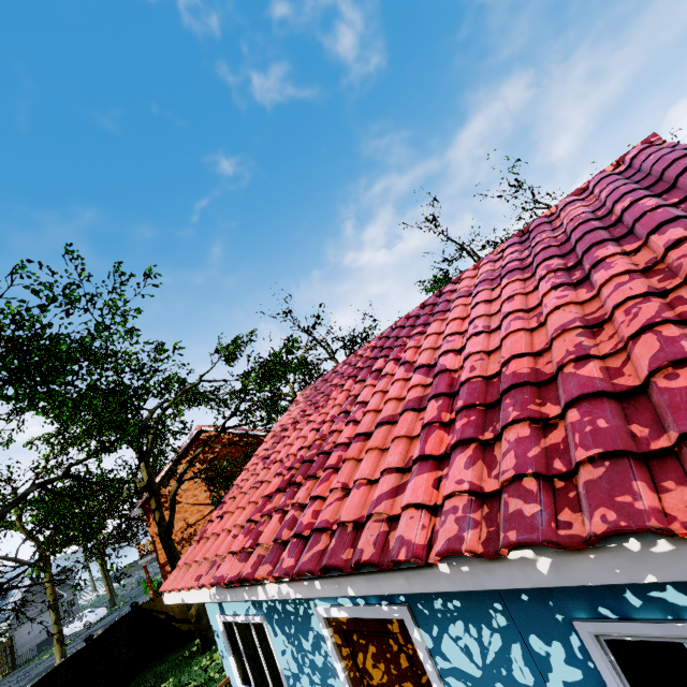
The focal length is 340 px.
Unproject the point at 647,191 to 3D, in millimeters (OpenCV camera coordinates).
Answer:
(3769, -1881, 4254)

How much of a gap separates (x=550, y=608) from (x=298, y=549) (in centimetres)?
267

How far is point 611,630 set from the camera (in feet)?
8.02

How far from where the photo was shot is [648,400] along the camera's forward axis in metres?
2.29

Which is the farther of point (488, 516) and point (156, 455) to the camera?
point (156, 455)

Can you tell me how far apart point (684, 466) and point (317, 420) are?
621 centimetres

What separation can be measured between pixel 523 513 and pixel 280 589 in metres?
3.29

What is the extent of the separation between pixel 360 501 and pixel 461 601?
130 centimetres

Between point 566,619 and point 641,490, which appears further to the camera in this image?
point 566,619

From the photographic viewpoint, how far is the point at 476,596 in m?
3.14

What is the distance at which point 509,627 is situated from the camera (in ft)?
9.72

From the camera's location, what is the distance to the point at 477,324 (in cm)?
494

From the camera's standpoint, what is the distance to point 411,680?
3.81 m

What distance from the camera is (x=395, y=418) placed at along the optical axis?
4.90 metres

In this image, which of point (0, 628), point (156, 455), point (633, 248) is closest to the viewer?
point (633, 248)

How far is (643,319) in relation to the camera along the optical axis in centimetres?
268

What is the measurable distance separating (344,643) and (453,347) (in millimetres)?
4206

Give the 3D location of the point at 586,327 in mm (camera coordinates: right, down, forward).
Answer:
(2302, -147, 3252)

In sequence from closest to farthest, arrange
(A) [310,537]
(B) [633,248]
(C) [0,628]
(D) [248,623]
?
1. (B) [633,248]
2. (A) [310,537]
3. (D) [248,623]
4. (C) [0,628]

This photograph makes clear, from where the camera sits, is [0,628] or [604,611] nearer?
[604,611]

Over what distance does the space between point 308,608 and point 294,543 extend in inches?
54.5

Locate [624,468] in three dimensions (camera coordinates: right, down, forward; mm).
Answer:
(1649, 735, 2018)

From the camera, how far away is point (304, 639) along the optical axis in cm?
502
